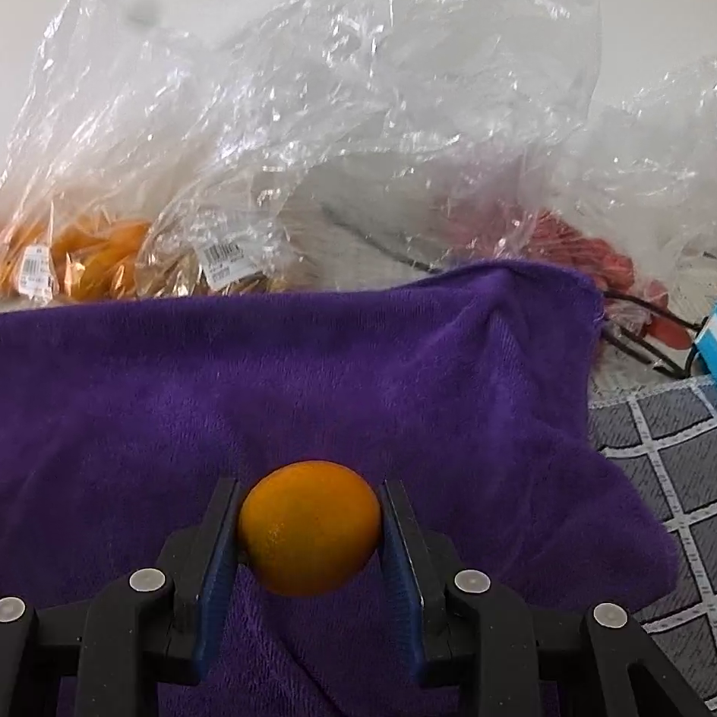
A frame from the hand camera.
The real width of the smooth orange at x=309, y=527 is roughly 3.2 centimeters.
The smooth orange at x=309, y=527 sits 9.5 centimeters from the camera.
